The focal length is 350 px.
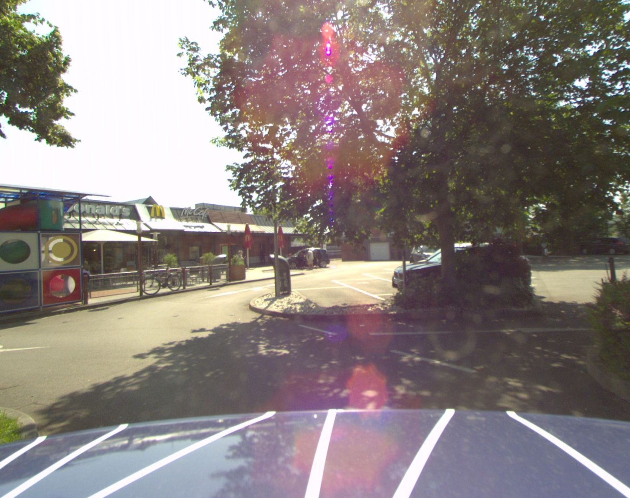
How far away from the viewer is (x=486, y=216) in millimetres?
10092

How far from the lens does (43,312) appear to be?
11.8 metres

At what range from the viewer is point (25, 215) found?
11604 mm

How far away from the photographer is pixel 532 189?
6.63 metres

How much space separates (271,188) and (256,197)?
644 mm

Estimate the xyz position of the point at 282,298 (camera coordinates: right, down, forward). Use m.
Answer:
(-1.07, 1.72, 12.27)

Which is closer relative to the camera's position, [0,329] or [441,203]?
[441,203]

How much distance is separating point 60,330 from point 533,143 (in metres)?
12.5

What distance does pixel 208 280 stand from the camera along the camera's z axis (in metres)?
17.1

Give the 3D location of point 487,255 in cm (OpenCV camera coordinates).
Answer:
(517, 19, 1006)

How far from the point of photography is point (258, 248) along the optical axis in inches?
1435

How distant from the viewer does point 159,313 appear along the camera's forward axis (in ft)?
36.5

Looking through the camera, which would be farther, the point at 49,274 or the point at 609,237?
the point at 609,237

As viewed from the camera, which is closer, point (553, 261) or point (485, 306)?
point (485, 306)

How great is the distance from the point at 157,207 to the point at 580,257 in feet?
119

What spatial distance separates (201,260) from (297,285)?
39.2 feet

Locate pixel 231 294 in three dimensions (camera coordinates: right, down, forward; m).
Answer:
(-3.44, 1.88, 14.95)

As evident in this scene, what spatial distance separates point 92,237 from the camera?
18.3m

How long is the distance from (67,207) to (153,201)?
487 inches

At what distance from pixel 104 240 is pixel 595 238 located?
1585 inches

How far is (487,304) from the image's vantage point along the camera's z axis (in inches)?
333

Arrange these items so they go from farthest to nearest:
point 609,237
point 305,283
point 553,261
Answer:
point 609,237 > point 553,261 > point 305,283

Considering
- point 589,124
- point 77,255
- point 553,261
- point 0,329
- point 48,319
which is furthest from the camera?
point 553,261
